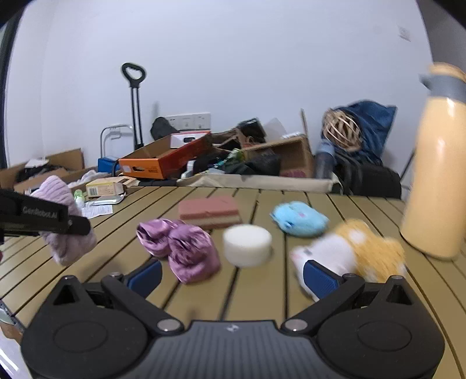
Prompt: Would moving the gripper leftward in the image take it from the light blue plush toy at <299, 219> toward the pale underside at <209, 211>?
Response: yes

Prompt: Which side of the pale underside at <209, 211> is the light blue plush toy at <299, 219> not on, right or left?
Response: left

